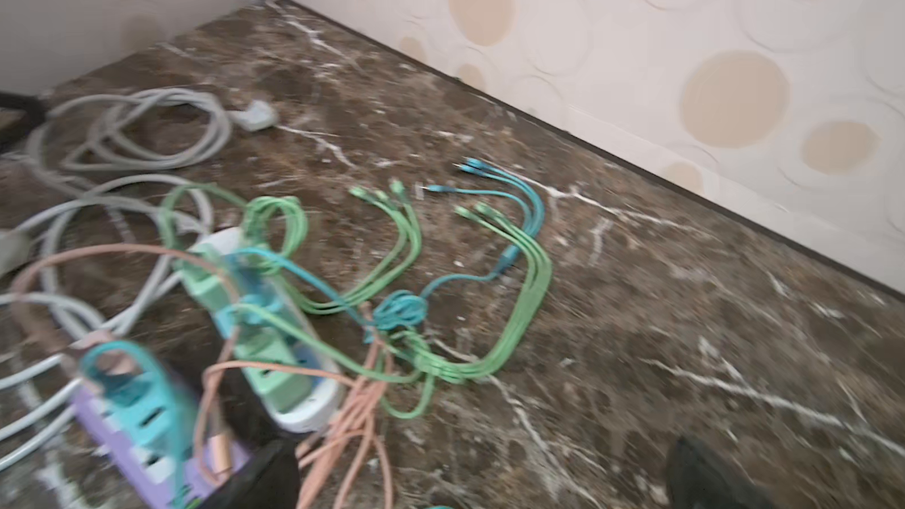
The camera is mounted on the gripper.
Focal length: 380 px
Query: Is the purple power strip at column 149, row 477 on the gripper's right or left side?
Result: Left, as far as I can tell.
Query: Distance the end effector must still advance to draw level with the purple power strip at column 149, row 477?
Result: About 94 millimeters along the axis.
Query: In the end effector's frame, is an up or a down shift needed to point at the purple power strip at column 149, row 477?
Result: It's down.
